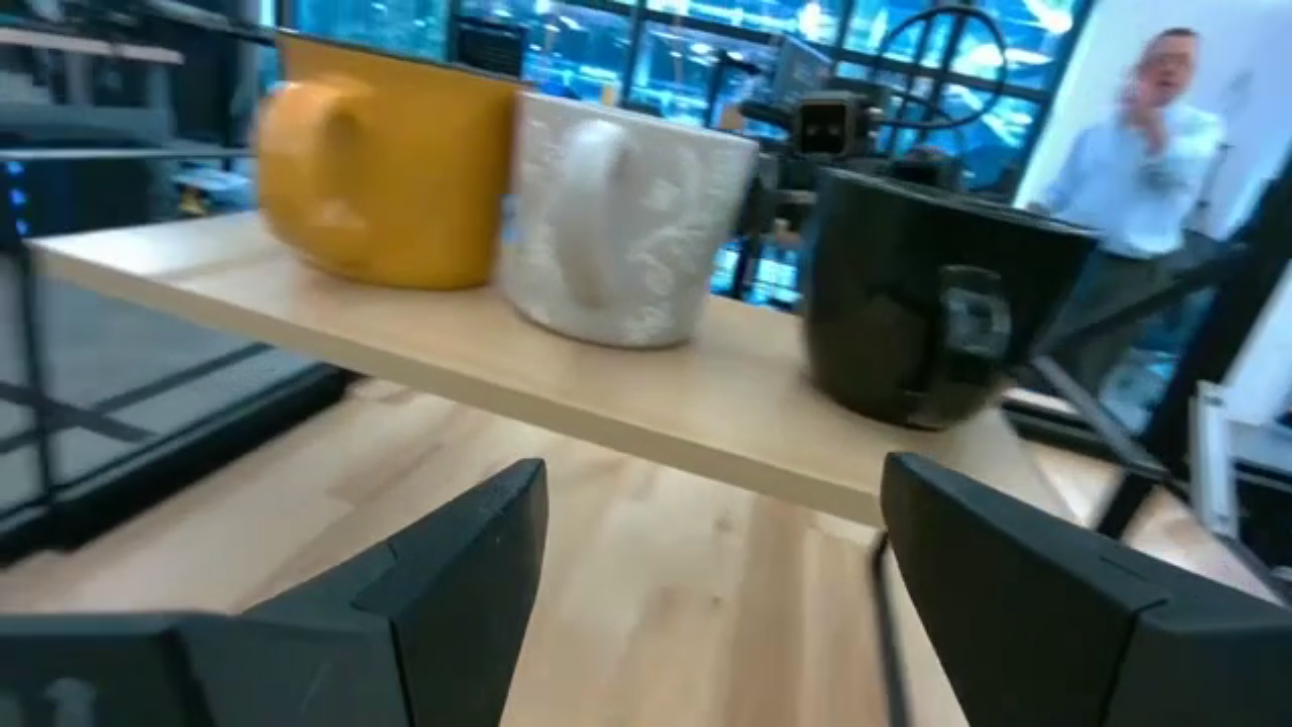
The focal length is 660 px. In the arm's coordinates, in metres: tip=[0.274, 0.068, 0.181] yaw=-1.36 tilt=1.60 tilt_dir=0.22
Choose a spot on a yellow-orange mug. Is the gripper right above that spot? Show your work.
Yellow-orange mug: pixel (388, 156)
Where the gripper would land: below the picture
Error right in the picture ≈ -0.123 m
Error up in the picture ≈ 0.171 m
Picture right, in the arm's axes = (cos(yaw), sin(yaw)) = (cos(-1.36), sin(-1.36)) = (0.209, -0.978)
Picture up, in the arm's axes = (-sin(yaw), cos(yaw)) = (0.978, 0.209)
Move = error right × picture right + error up × picture up = -0.123 × (0.209, -0.978) + 0.171 × (0.978, 0.209) = (0.142, 0.156) m
New position = tip + move = (0.274, 0.068) + (0.142, 0.156) = (0.416, 0.224) m
Length of the move = √(0.142² + 0.156²) = 0.211 m
Lined up (within 0.02 m)? 0.211 ≥ 0.02, so no
